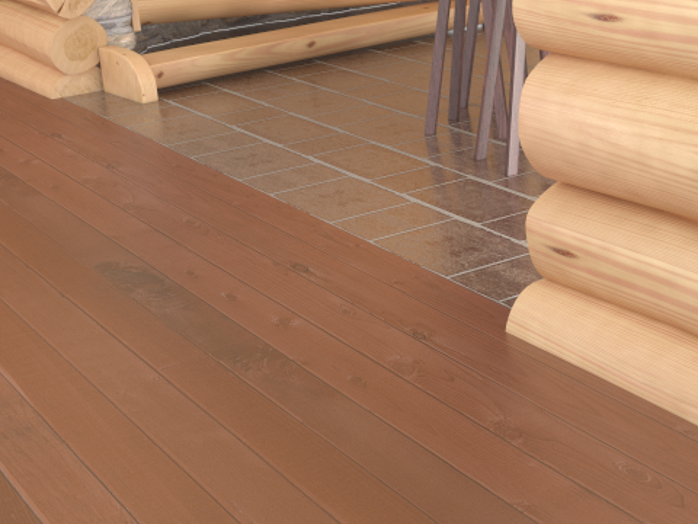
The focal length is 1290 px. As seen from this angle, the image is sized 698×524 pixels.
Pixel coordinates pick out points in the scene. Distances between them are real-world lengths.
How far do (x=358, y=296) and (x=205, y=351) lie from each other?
63cm

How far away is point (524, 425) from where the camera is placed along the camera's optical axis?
3505mm

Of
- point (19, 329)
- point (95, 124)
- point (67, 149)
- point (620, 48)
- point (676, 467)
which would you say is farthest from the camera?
point (95, 124)

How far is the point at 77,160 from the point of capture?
6425 millimetres

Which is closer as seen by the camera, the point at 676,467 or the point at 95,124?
the point at 676,467

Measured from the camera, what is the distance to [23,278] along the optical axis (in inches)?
192

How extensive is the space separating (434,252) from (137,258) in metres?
1.15

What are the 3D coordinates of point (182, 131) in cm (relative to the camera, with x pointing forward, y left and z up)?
(685, 88, 69)

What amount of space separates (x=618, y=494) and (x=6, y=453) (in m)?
1.66

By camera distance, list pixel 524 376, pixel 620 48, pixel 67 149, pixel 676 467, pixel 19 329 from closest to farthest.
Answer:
pixel 676 467 → pixel 620 48 → pixel 524 376 → pixel 19 329 → pixel 67 149

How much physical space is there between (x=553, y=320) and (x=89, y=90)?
4684 mm

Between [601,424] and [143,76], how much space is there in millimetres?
4687

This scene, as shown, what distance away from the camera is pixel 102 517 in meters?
3.21

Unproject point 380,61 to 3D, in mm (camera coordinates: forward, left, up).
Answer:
(8244, -201, 1275)

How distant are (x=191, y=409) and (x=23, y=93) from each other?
474cm

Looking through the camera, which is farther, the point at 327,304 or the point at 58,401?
the point at 327,304

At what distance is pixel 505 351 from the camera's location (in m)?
3.97

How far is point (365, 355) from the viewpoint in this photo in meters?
4.01

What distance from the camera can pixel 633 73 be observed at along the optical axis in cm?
358

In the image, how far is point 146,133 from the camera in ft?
22.5

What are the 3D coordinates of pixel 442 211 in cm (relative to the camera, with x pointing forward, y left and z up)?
(530, -39, 21)

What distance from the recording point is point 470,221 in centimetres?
515

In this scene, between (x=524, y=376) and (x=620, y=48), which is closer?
(x=620, y=48)
